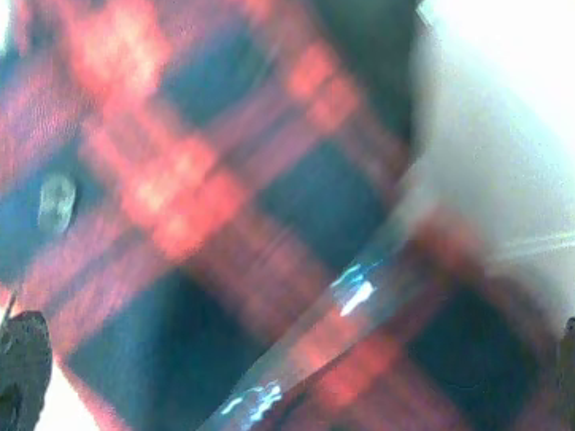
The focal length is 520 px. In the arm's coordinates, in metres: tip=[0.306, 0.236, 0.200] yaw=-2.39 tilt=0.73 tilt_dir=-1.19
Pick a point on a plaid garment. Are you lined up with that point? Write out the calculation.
Plaid garment: pixel (196, 85)
Where the gripper would land, going straight down: (215, 324)
Error right in the picture ~ -0.013 m
Error up in the picture ~ 0.090 m
Picture right, in the arm's axes = (cos(yaw), sin(yaw)) = (cos(-2.39), sin(-2.39)) = (-0.731, -0.683)
Picture up, in the arm's axes = (-sin(yaw), cos(yaw)) = (0.683, -0.731)
Move = error right * picture right + error up * picture up = -0.013 * (-0.731, -0.683) + 0.090 * (0.683, -0.731) = (0.071, -0.057) m
New position = tip + move = (0.306, 0.236) + (0.071, -0.057) = (0.377, 0.179) m
Distance to move = sqrt(0.071**2 + (-0.057)**2) = 0.091 m
Lined up (within 0.02 m)? 0.091 >= 0.02, so no
